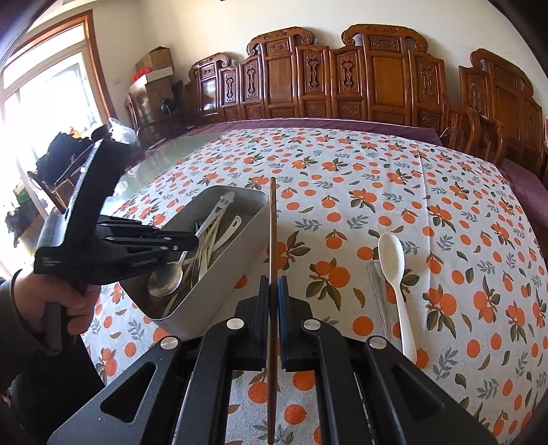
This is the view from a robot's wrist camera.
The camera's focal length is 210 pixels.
measured depth of pixel 118,96 - 140.7 cm
pixel 341,158 distance from lens - 43.2 cm
pixel 134,121 rearward offset from pixel 285,212 - 116.9 cm
pixel 121,154 to pixel 118,96 dist - 240.4 cm
